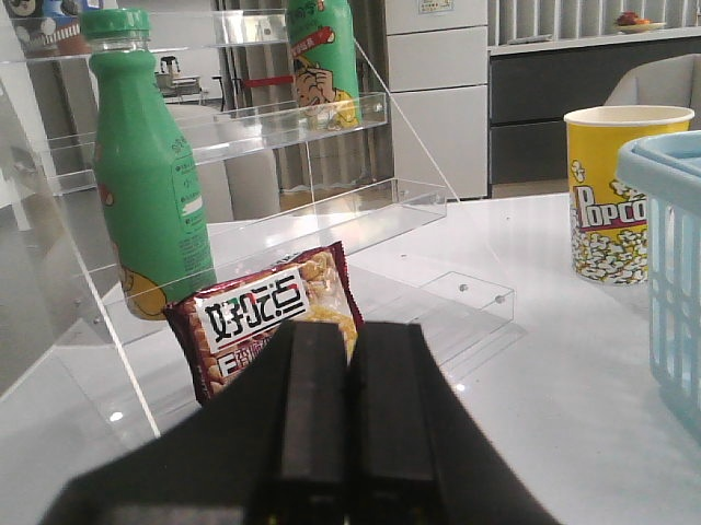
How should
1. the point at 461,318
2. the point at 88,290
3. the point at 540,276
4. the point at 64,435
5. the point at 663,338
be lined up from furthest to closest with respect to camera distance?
the point at 540,276
the point at 461,318
the point at 64,435
the point at 663,338
the point at 88,290

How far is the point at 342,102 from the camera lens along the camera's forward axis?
534 millimetres

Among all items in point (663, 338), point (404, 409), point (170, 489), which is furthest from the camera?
point (663, 338)

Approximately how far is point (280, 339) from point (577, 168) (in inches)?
21.12

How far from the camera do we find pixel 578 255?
604mm

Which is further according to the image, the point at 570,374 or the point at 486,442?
the point at 570,374

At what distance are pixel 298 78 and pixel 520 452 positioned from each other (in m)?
0.389

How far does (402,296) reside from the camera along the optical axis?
61.0 cm

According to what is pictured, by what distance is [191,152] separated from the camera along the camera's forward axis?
37.7cm

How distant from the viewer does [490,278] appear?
63.6 centimetres

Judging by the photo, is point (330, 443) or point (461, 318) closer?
point (330, 443)

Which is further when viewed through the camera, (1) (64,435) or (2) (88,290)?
(1) (64,435)

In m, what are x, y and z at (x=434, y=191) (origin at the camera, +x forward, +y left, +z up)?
(0.563, -0.087, 0.049)

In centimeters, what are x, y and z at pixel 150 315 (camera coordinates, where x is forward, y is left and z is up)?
(38.0, 14.1, -5.5)

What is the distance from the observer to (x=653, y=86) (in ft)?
5.138

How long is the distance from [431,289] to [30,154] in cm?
41.7

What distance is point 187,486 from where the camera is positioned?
0.199 ft

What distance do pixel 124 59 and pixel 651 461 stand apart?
42.1cm

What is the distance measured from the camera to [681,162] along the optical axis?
1.038 feet

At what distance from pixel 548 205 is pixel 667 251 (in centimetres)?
52.7

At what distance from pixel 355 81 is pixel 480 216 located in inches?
14.95

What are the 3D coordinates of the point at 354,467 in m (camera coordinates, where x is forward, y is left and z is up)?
(0.073, 0.000, -0.031)

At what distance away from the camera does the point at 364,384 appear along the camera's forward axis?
0.087 metres
